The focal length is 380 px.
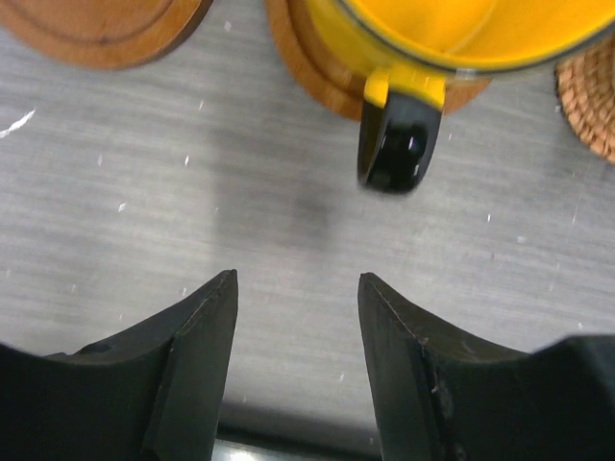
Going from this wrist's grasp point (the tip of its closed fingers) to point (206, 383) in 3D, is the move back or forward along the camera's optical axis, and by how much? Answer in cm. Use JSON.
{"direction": "back", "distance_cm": 4.7}

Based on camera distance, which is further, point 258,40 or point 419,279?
point 419,279

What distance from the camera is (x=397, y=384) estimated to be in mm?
89

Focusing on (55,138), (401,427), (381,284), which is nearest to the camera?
(401,427)

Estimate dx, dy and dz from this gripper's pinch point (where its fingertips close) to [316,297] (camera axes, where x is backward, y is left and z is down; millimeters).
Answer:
(-54, -10, 16)

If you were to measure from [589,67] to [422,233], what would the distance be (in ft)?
0.328

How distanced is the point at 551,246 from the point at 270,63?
0.546 feet

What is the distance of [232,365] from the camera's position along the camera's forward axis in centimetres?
21.8

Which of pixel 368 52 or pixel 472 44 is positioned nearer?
pixel 368 52

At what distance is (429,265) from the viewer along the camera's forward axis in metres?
0.197

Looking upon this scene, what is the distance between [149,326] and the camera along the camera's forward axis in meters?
0.090

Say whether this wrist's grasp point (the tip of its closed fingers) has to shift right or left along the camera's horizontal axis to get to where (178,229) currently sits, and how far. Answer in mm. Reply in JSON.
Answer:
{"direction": "left", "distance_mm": 61}

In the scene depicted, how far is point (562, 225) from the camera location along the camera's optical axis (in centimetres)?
18.9

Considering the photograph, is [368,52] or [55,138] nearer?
[368,52]

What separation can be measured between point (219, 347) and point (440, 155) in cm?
13.3

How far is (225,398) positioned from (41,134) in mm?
172

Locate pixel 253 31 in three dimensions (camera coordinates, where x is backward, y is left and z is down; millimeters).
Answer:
(-164, 22, -89)

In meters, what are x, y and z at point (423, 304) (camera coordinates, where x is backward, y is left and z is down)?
(-0.204, -0.066, 0.038)

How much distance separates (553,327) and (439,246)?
83mm

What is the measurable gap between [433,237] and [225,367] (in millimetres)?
122

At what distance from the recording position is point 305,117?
0.575 ft

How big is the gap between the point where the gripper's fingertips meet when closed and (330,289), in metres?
0.057

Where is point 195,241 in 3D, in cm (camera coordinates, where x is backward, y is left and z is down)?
(-19.5, 5.5, 0.3)

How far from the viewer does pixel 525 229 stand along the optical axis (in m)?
0.190

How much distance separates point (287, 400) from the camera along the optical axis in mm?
225

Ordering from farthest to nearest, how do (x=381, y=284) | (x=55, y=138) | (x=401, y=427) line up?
1. (x=55, y=138)
2. (x=381, y=284)
3. (x=401, y=427)

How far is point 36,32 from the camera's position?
0.156 meters
